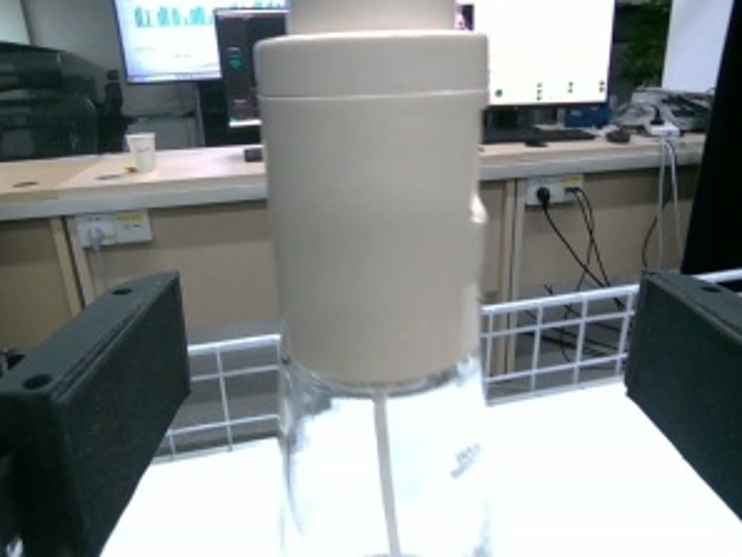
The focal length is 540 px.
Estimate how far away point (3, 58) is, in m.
2.220
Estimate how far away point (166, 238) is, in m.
1.377
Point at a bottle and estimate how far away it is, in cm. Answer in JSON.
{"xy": [373, 71], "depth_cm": 8.5}
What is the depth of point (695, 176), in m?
1.569
